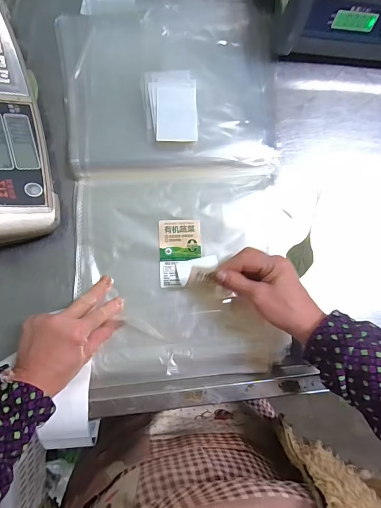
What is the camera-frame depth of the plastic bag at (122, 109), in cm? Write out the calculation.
Edge pixels: (63, 84), (273, 84)
Actual span parallel to the image plane: about 29.7 cm
Apparent span = 273 - 63 = 210 px
Focal length: about 330 px
Depth = focal length * actual span / apparent span = 330 * 29.7 / 210 = 46.7 cm
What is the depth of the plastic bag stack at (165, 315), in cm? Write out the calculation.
Edge pixels: (75, 243), (266, 243)
Actual span parallel to the image plane: about 25.3 cm
Apparent span = 266 - 75 = 191 px
Depth = focal length * actual span / apparent span = 330 * 25.3 / 191 = 43.7 cm
